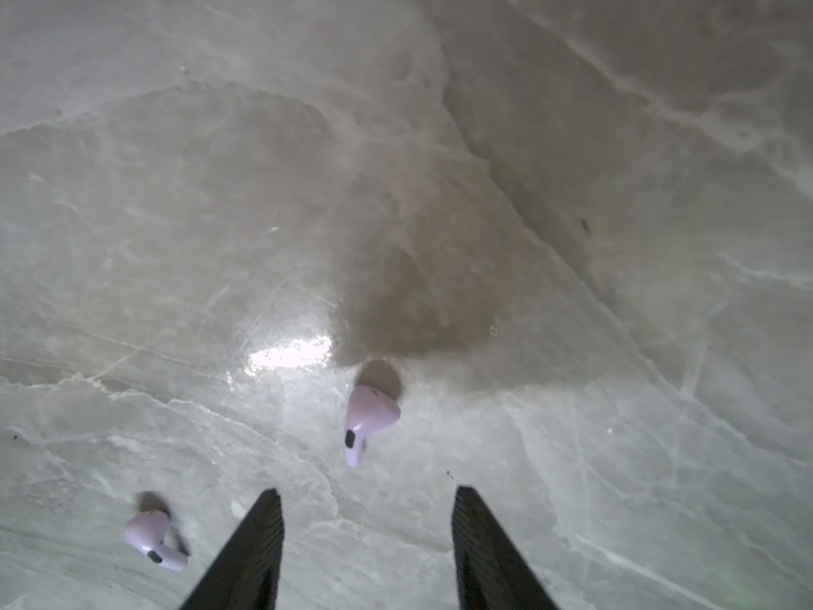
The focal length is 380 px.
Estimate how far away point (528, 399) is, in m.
0.120
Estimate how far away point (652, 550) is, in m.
0.134
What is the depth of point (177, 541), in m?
0.165
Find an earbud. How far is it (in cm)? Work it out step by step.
Position in the image: (146, 530)
Opposite edges: (139, 514), (166, 568)
Span in the image = sqrt((166 - 139)^2 + (568 - 514)^2) = 60 px
Actual span: about 2.3 cm
Distance from the camera = focal length * actual span / span in the image = 380 * 2.3 / 60 = 14.6 cm
